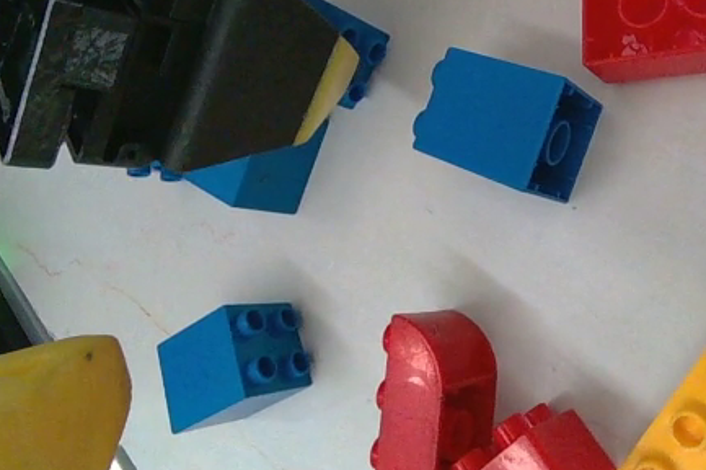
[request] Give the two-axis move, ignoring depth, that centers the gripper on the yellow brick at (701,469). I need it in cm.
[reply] right by 6.1 centimetres / down by 6.4 centimetres
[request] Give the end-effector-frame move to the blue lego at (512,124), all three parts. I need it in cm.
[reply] right by 1.8 centimetres / up by 0.0 centimetres / forward by 8.5 centimetres
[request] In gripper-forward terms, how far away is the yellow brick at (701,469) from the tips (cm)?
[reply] 3.1 centimetres
